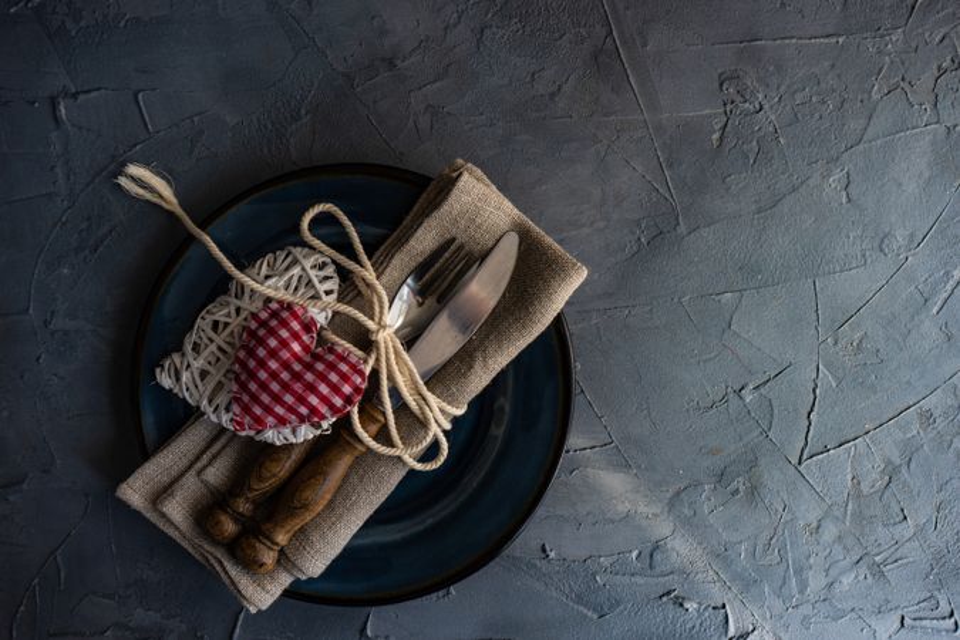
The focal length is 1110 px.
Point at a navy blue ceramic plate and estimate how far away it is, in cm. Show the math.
Location: (482, 438)
Edges: (222, 208), (504, 545)
Apparent size = sqrt((504 - 222)**2 + (545 - 208)**2) = 439 px
Physical size ~ 28.0 cm
Distance = focal length * physical size / apparent size = 1110 * 28.0 / 439 = 70.8 cm
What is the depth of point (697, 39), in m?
0.74
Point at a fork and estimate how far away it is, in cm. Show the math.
Location: (290, 455)
Edges: (214, 538), (464, 251)
Apparent size = sqrt((464 - 214)**2 + (538 - 251)**2) = 381 px
Physical size ~ 22.8 cm
Distance = focal length * physical size / apparent size = 1110 * 22.8 / 381 = 66.4 cm
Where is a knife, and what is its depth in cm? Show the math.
Location: (373, 417)
Edges: (245, 565), (518, 238)
Apparent size = sqrt((518 - 245)**2 + (565 - 238)**2) = 426 px
Physical size ~ 25.3 cm
Distance = focal length * physical size / apparent size = 1110 * 25.3 / 426 = 65.9 cm
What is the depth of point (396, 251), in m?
0.67
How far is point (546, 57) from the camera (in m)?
0.73
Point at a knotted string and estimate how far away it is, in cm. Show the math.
Location: (373, 323)
Edges: (128, 164), (447, 428)
Apparent size = sqrt((447 - 128)**2 + (428 - 164)**2) = 414 px
Physical size ~ 24.3 cm
Distance = focal length * physical size / apparent size = 1110 * 24.3 / 414 = 65.2 cm
